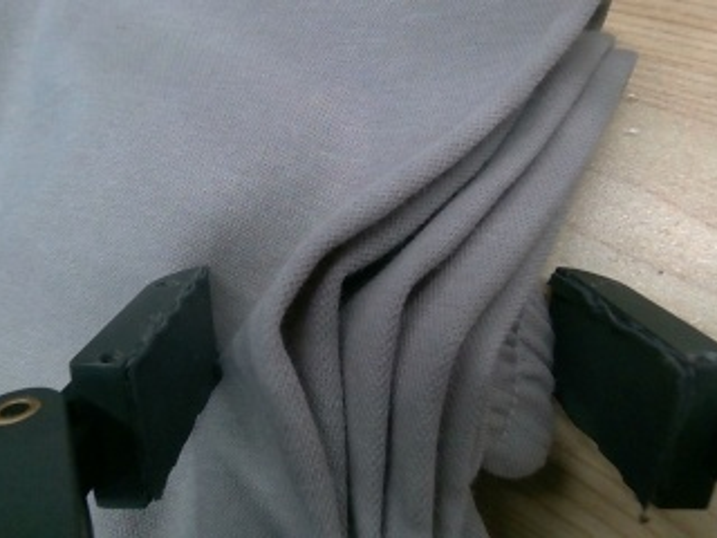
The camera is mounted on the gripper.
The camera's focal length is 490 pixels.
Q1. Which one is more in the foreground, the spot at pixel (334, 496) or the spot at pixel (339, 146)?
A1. the spot at pixel (334, 496)

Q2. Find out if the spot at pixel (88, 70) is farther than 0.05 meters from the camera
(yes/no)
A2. yes

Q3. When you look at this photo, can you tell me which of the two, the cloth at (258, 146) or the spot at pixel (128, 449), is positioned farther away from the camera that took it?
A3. the cloth at (258, 146)

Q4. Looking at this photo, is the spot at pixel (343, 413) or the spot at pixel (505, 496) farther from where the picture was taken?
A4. the spot at pixel (505, 496)

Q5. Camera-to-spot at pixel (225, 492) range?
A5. about 0.089 meters

